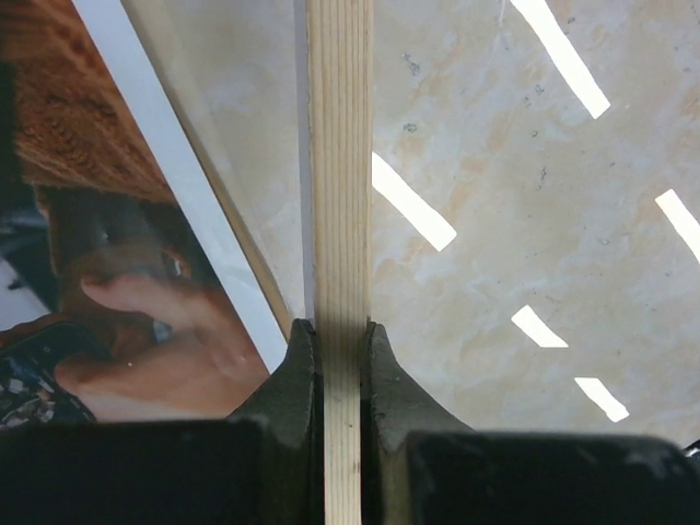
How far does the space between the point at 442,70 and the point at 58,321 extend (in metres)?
0.212

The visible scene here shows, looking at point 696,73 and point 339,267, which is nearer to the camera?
point 339,267

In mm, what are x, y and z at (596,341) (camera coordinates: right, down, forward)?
(141, 45, 270)

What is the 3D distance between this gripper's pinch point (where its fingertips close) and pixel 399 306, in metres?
0.100

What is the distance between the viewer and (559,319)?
26.0cm

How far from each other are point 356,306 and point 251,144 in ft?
0.344

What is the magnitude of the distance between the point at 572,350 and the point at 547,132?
0.425 feet

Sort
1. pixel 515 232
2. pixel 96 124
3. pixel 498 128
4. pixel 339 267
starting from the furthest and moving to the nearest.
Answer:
pixel 515 232
pixel 498 128
pixel 96 124
pixel 339 267

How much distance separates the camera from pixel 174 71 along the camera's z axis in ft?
0.610

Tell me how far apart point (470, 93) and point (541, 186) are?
58 millimetres

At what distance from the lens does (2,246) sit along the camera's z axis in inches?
8.19

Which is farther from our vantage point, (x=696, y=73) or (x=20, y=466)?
(x=696, y=73)

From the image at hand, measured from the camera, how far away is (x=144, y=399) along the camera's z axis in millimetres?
253

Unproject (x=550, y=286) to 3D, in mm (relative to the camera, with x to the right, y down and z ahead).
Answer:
(106, 12, 250)

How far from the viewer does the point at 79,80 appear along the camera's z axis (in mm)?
181

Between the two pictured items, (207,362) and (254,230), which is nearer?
(254,230)

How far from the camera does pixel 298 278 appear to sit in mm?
233

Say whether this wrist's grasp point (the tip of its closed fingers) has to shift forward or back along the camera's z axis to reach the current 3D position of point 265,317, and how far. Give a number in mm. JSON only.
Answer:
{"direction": "forward", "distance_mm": 88}

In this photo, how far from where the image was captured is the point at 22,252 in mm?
210

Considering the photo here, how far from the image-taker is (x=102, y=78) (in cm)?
18.1

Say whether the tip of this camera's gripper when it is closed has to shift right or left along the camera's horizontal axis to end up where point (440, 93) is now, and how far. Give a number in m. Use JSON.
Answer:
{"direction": "right", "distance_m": 0.039}

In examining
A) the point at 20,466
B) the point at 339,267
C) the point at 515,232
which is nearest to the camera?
the point at 20,466

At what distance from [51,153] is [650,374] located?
33.9 centimetres

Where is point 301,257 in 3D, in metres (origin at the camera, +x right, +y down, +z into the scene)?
(-0.023, -0.002, 0.227)

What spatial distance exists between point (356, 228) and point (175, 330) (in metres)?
0.147

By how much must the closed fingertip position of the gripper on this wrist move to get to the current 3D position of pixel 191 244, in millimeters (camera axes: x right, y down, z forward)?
(-71, -28, 66)

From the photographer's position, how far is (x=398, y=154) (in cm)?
21.0
